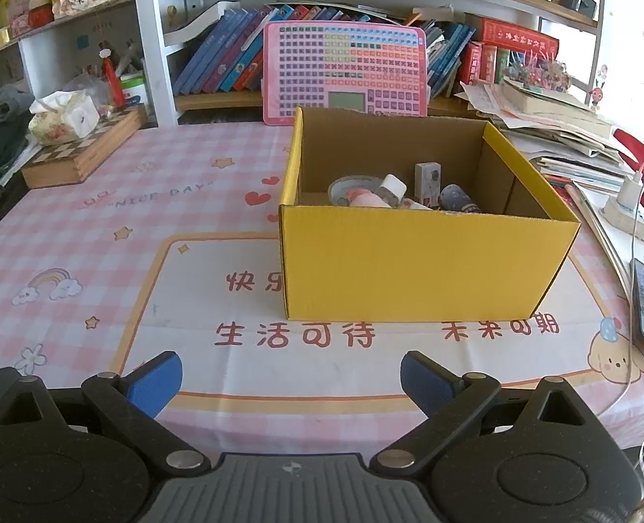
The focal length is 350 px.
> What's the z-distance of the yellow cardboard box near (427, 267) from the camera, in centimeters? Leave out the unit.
26.7
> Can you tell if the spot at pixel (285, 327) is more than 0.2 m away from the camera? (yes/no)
Yes.
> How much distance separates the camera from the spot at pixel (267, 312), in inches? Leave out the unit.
12.5
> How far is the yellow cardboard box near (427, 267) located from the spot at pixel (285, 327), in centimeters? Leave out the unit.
13.0
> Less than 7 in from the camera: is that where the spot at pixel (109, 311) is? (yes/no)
No.
